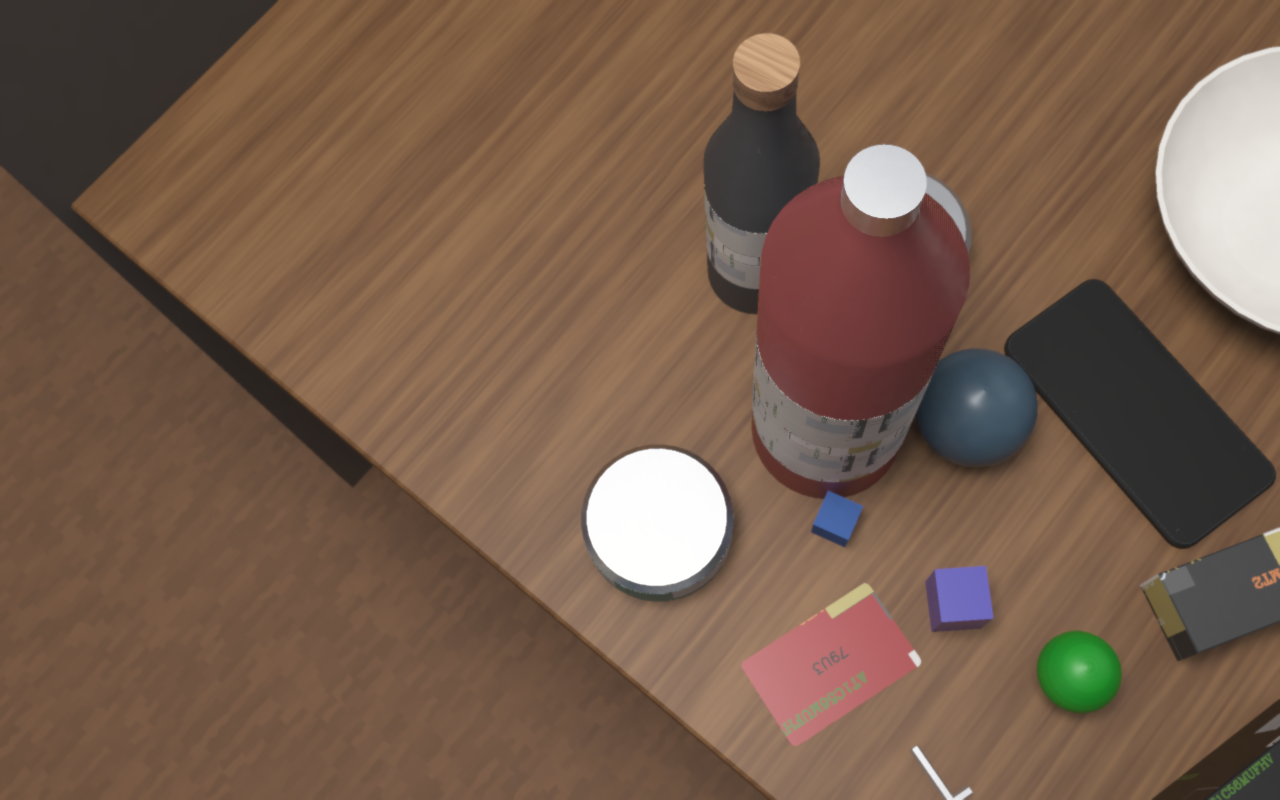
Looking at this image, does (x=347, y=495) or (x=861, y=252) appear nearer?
(x=861, y=252)

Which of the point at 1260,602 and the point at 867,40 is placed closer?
the point at 1260,602

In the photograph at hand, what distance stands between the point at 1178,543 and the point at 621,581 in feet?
1.020

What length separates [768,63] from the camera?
23.59 inches

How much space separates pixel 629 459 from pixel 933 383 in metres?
0.173

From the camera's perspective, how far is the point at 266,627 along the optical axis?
149.1 cm

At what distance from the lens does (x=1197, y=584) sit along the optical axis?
0.709m

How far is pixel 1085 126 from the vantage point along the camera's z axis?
32.85 inches

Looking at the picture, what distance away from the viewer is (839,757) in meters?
0.727

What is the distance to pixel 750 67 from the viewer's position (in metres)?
0.599

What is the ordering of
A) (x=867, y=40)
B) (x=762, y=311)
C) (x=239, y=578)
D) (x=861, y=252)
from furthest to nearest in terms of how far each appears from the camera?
(x=239, y=578) > (x=867, y=40) > (x=762, y=311) > (x=861, y=252)

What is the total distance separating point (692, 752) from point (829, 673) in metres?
0.717

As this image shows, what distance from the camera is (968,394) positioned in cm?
71.8

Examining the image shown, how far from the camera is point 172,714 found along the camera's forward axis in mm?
1467

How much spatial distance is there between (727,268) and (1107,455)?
24.1 centimetres

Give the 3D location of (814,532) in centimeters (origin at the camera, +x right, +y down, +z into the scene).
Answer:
(10.0, 7.6, 76.2)

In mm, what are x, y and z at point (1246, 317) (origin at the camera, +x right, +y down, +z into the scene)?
(334, -45, 735)

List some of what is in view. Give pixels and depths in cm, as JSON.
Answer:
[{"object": "ball", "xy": [977, 408], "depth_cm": 71.6}, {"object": "phone", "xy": [1140, 414], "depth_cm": 76.7}]
